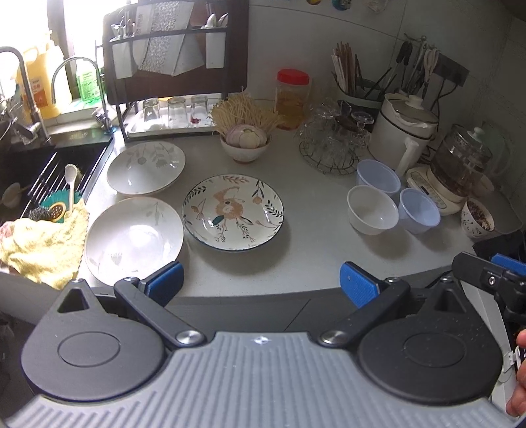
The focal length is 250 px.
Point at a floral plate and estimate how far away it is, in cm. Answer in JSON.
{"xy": [233, 212], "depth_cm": 46.7}
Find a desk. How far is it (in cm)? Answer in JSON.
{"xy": [312, 243], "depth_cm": 45.1}
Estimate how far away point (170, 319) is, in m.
0.07
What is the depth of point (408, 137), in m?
0.55
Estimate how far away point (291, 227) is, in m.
0.47
